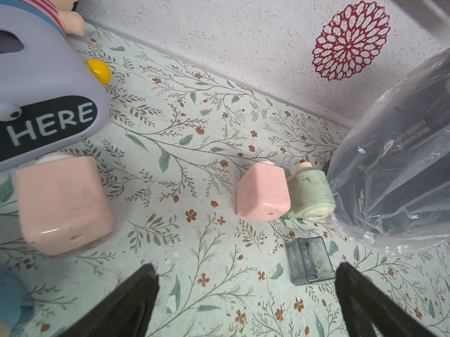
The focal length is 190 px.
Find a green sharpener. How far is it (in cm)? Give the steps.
Location: (312, 188)
Edges: (297, 166), (315, 219)
Size in the image = sqrt((315 - 297)^2 + (219 - 166)^2) = 56 px
Actual size: about 8.3 cm
Distance from the camera = focal length * actual size / size in the image = 190 * 8.3 / 56 = 28.2 cm
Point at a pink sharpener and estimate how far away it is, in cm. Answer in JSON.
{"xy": [263, 191], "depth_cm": 24.2}
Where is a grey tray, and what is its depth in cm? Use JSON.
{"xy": [308, 260], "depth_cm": 30.3}
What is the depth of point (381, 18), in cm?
40.5
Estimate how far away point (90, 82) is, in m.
0.211
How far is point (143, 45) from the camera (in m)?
0.393
